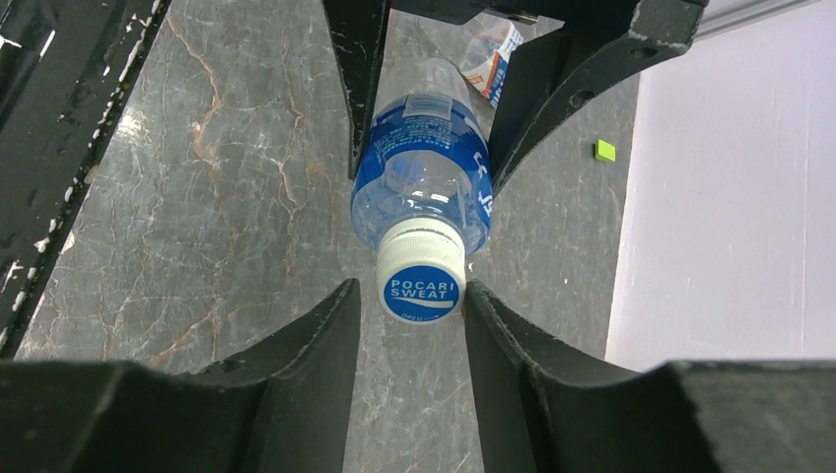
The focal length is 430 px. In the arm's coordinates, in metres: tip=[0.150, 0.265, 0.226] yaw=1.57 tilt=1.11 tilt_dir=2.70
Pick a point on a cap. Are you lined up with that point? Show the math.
Cap: pixel (422, 243)
Where the gripper would land if lowered vertically: (411, 285)
Error right in the image ≈ -0.006 m (measured parallel to the ground, though from here the point appears right of the landing spot)
Error up in the image ≈ 0.014 m
Image right, in the arm's axes = (cos(yaw), sin(yaw)) = (cos(1.57), sin(1.57)) = (0.001, 1.000)
Image up, in the arm's axes = (-sin(yaw), cos(yaw)) = (-1.000, 0.001)
Move = error right * image right + error up * image up = -0.006 * (0.001, 1.000) + 0.014 * (-1.000, 0.001) = (-0.014, -0.006) m
Target = tip + move = (0.150, 0.265) + (-0.014, -0.006) = (0.136, 0.259) m
Length of the move = sqrt((-0.014)^2 + (-0.006)^2) = 0.015 m
Lined up (within 0.02 m)? 0.015 < 0.02, so yes
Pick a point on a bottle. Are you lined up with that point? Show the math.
Bottle: pixel (422, 196)
Where the gripper would land if lowered vertically: (411, 285)
Error right in the image ≈ 0.008 m
Error up in the image ≈ 0.033 m
Image right, in the arm's axes = (cos(yaw), sin(yaw)) = (cos(1.57), sin(1.57)) = (0.001, 1.000)
Image up, in the arm's axes = (-sin(yaw), cos(yaw)) = (-1.000, 0.001)
Move = error right * image right + error up * image up = 0.008 * (0.001, 1.000) + 0.033 * (-1.000, 0.001) = (-0.033, 0.008) m
Target = tip + move = (0.150, 0.265) + (-0.033, 0.008) = (0.117, 0.273) m
Length of the move = sqrt((-0.033)^2 + 0.008^2) = 0.034 m
Lined up (within 0.02 m)? 0.034 >= 0.02, so no
